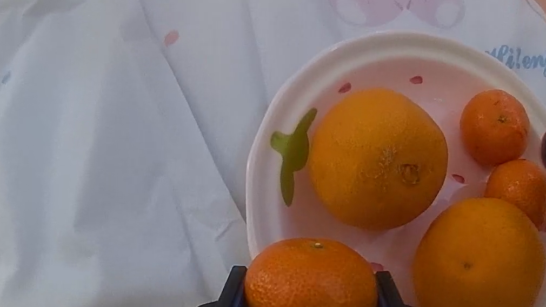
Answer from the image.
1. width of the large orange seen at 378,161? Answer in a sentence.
The large orange seen at 378,161 measures 5.9 cm across.
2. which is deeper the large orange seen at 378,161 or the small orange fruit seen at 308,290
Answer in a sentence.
Out of the large orange seen at 378,161 and the small orange fruit seen at 308,290, the one further from the camera is the large orange.
